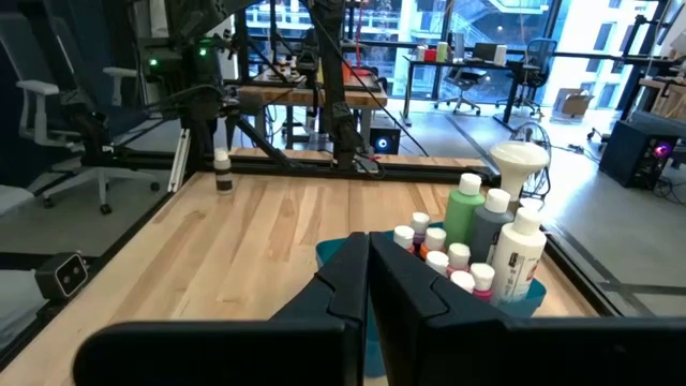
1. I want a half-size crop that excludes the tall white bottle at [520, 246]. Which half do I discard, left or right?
right
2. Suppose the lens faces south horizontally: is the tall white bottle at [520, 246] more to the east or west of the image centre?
west
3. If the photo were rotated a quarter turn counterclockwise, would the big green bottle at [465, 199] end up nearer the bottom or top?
top
